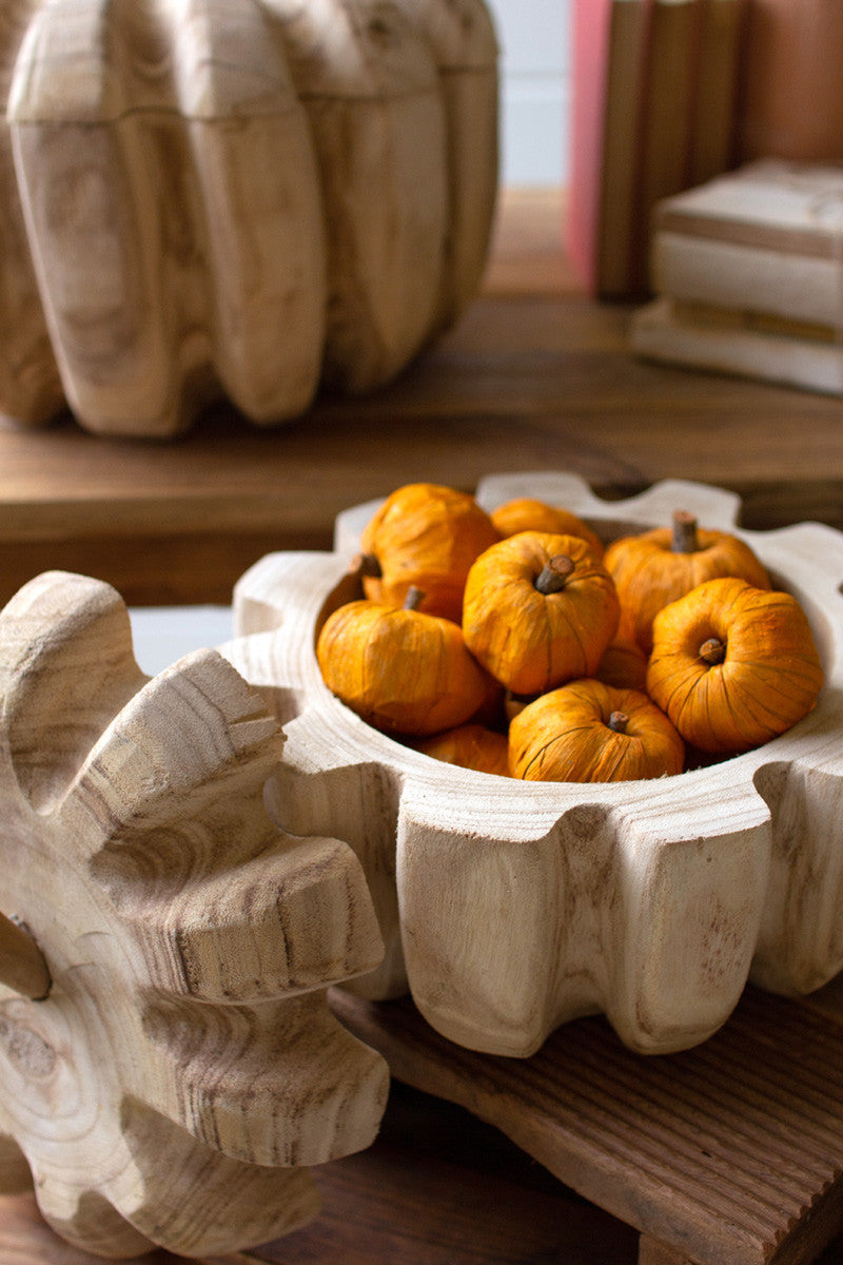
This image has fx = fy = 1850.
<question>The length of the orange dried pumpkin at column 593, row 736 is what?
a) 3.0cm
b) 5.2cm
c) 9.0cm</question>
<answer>b</answer>
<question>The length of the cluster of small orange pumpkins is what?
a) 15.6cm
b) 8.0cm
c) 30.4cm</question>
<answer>a</answer>
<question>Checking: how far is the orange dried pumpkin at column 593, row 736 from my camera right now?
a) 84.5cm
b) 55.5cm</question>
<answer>b</answer>
